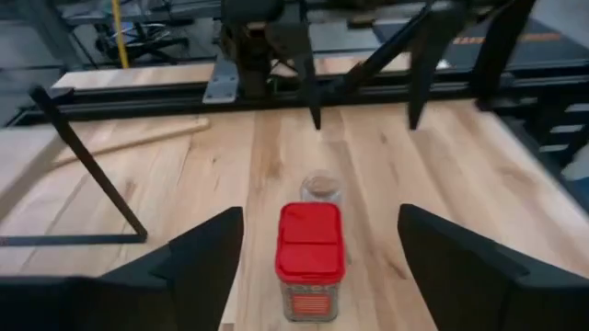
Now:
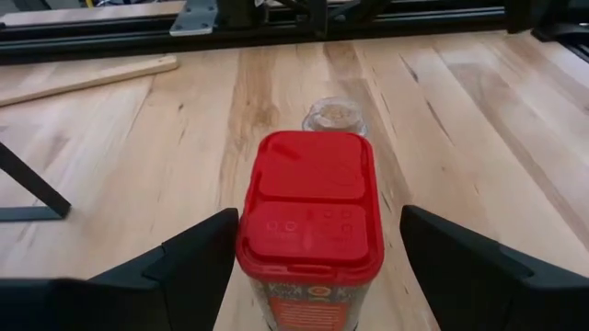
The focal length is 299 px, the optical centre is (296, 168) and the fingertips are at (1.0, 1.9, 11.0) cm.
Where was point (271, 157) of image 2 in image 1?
[288, 219]
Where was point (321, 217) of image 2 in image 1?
[315, 252]
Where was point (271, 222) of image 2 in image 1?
[291, 255]
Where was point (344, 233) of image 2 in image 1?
[326, 259]
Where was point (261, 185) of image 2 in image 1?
[285, 235]
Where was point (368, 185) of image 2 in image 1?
[338, 234]
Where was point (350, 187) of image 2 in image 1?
[329, 235]
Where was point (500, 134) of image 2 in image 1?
[436, 189]
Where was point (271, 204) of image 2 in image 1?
[290, 246]
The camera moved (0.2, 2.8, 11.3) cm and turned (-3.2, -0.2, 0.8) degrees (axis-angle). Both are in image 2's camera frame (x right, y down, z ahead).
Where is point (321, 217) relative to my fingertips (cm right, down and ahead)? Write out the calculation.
In image 1: (315, 252)
Lens distortion: small, but the parallax is too slight for a reliable depth
Depth ≈ 9.7 cm
Right of the camera = (x - centre x) * depth / focal length = (321 - 296) * 9.7 / 299 = 0.8 cm
Down from the camera = (y - centre y) * depth / focal length = (217 - 168) * 9.7 / 299 = 1.6 cm
Offset = (right, down, depth) - fingertips = (0.8, 1.6, 9.7) - (1.0, 1.9, 11.0) = (-0.2, -0.3, -1.3) cm
Is that point where the fingertips would close? yes
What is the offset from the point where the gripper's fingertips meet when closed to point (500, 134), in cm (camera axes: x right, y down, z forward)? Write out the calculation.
In image 1: (436, 189)
Lens distortion: small
Corrected for the turn = (436, 189) rotated by (3.2, 0.2, -0.8) degrees = (437, 170)
Parallax in x = 437 - 500 = -63 px
Pixels from centre = 437 - 296 = 141 px
Depth = (focal length * move right - pixels from centre * move ahead) / parallax = (299 * 0.2 - 141 * 11.3) / (-63) = (59.8 - 1593.3) / (-63) = -1533.5 / (-63) = 24.3 cm
Right of the camera = (x - centre x) * depth / focal length = (500 - 296) * 24.3 / 299 = 16.6 cm
Down from the camera = (y - centre y) * depth / focal length = (134 - 168) * 24.3 / 299 = -2.8 cm
Offset = (right, down, depth) - fingertips = (16.6, -2.8, 24.3) - (1.0, 1.9, 11.0) = (15.6, -4.7, 13.3) cm
Is that point where the fingertips would close? no
